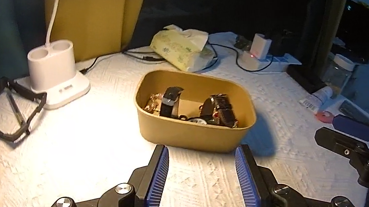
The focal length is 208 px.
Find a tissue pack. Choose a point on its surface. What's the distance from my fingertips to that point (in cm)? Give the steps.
Where the fingertips would meet: at (202, 148), depth ≈ 13.1 cm
Tissue pack: at (183, 47), depth ≈ 41.4 cm
Ahead = object depth - fingertip depth = 41.4 - 13.1 = 28.3 cm
Right of the fingertips ≈ -3.9 cm
Down from the fingertips ≈ -13.1 cm
Total distance = sqrt(ahead^2 + right^2 + down^2) = sqrt(28.3^2 + (-3.9)^2 + (-13.1)^2) = 31.4 cm
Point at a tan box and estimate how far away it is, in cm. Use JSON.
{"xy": [194, 136], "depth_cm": 25.5}
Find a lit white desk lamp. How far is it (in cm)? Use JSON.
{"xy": [53, 74], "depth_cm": 28.0}
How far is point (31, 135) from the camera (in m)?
0.213
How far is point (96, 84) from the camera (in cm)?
34.2
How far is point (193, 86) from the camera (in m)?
0.341
